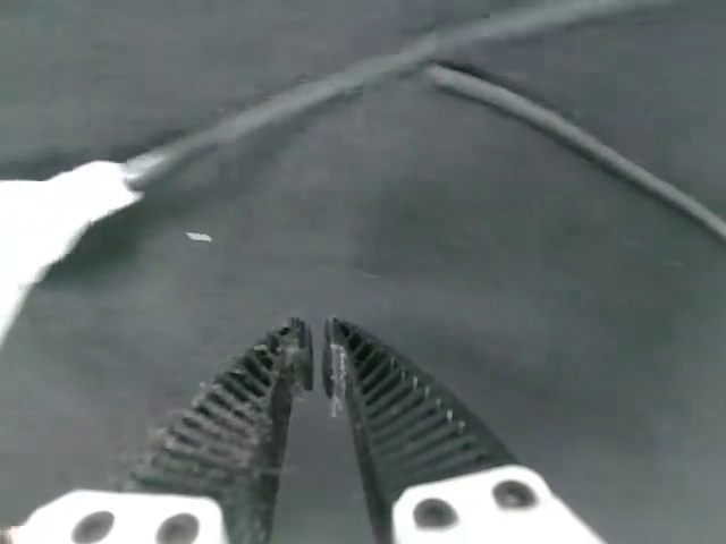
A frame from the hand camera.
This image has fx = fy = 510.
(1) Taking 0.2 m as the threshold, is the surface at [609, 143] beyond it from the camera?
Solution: No.
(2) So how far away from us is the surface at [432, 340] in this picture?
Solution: About 0.150 m.
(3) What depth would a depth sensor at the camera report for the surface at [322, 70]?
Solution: About 0.120 m.
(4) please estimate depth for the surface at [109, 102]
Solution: About 0.121 m.
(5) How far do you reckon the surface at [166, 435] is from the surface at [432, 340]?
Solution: About 0.082 m.
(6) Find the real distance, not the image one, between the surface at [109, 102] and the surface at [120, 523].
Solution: About 0.093 m.
